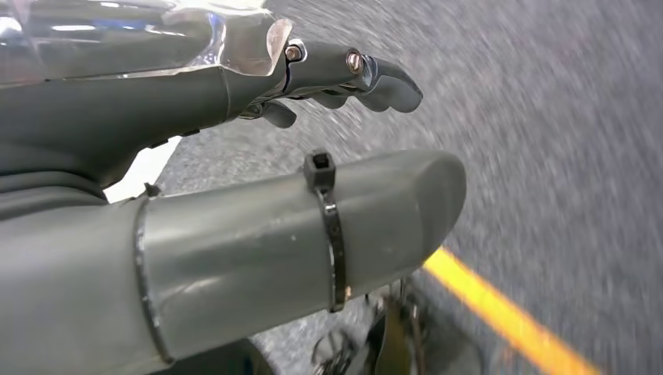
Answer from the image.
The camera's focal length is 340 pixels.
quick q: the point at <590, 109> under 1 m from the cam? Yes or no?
Yes.
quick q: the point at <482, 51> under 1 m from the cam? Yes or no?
Yes.
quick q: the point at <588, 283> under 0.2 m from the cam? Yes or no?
No.
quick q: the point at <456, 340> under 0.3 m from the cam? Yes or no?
No.
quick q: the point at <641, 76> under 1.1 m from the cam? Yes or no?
Yes.
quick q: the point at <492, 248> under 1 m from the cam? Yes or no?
Yes.
